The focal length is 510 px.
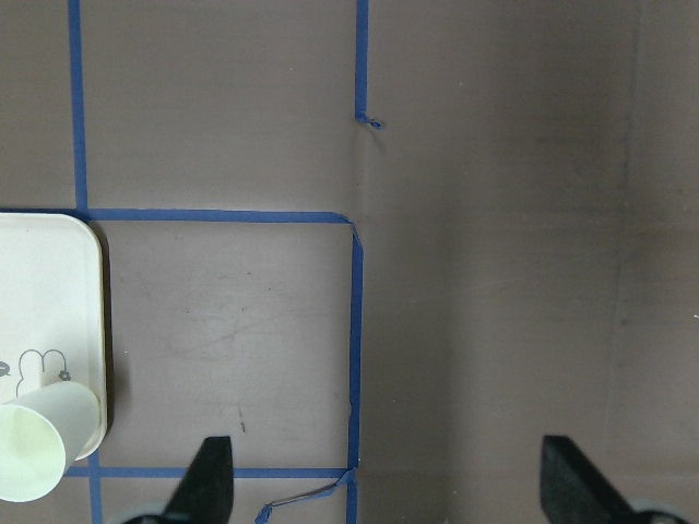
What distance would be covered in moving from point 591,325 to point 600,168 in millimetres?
142

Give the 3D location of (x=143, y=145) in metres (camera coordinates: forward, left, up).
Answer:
(0.435, 0.179, 0.102)

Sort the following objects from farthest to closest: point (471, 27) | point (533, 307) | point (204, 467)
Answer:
point (533, 307) → point (471, 27) → point (204, 467)

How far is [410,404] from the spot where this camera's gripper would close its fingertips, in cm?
32.0

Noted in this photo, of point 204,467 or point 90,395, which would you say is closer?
point 204,467

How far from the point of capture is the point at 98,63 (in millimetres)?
425

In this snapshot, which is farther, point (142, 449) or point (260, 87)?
point (142, 449)

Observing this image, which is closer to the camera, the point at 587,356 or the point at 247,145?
the point at 247,145

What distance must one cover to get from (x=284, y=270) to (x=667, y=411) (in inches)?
15.12

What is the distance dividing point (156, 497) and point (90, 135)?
334 mm

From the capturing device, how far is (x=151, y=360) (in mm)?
459

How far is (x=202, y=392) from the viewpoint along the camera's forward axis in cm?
46.3

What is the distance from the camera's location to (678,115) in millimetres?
443

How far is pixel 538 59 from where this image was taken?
434 millimetres

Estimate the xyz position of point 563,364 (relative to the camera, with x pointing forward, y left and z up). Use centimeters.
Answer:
(46.9, -19.5, -9.3)

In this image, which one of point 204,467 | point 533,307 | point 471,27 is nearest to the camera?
point 204,467

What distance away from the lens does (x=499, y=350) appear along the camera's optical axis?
46.5 cm

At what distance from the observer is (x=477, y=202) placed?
448 mm

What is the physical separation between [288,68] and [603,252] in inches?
12.67

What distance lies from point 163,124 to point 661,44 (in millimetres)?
434

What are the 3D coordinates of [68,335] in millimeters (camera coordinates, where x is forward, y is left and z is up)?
(453, 254, -64)

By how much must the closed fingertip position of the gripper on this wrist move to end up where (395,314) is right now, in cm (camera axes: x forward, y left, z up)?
(29.9, -2.7, 1.1)

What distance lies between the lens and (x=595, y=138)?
44.4 cm

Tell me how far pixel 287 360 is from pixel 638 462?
0.348m

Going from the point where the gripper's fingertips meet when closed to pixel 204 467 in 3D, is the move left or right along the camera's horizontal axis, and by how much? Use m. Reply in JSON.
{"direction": "left", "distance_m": 0.049}

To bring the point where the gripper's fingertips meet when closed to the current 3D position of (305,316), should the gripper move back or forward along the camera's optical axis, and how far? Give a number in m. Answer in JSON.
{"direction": "forward", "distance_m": 0.297}

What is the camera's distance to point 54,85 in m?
0.426
